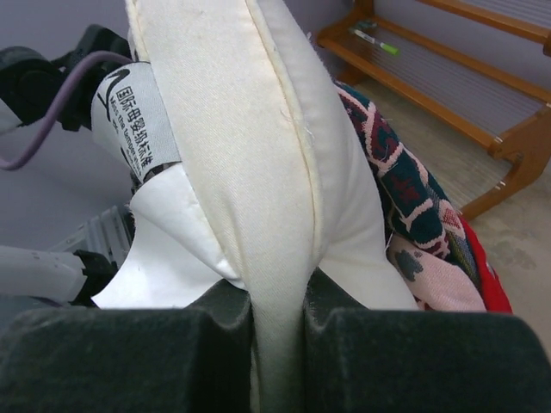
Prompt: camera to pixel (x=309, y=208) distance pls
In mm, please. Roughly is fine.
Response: 91 mm

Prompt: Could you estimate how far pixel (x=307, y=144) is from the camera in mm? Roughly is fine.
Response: 92 mm

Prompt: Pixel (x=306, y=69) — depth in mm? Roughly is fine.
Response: 99 mm

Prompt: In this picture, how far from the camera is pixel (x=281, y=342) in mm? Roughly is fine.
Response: 80 mm

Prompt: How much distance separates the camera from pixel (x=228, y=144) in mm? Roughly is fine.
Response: 90 mm

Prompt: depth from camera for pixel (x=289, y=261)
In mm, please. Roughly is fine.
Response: 87 mm

